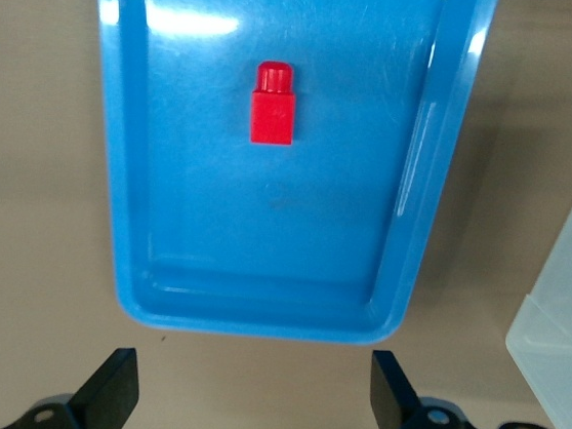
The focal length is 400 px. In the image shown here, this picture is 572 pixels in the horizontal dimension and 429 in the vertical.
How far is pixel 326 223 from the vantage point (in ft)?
1.170

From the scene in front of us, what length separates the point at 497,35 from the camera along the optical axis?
30.1cm

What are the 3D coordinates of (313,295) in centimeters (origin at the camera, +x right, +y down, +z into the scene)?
(2.6, 7.9, 38.6)

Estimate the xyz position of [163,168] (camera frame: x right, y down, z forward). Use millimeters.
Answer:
(-102, -38, 330)

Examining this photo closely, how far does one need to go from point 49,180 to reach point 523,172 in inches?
16.00

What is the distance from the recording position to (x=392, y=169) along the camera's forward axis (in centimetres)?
33.9

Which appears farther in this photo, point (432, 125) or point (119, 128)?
point (432, 125)

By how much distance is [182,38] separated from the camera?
0.959 feet

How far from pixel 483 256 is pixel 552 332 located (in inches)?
5.03

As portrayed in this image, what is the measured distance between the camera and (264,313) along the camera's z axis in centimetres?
37.5

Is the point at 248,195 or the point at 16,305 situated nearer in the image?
the point at 248,195

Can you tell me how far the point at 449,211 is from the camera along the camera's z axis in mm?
358

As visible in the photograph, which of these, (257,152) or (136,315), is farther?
(136,315)

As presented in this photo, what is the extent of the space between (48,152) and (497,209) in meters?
0.391

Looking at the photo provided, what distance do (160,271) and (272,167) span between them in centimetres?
14.5

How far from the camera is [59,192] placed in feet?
1.108

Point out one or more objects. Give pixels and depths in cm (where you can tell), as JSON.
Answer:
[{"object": "box", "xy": [567, 332]}, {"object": "red block", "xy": [273, 107], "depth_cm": 28.3}, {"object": "blue tray", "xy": [121, 178], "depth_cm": 30.5}]

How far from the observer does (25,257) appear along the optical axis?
1.185 ft
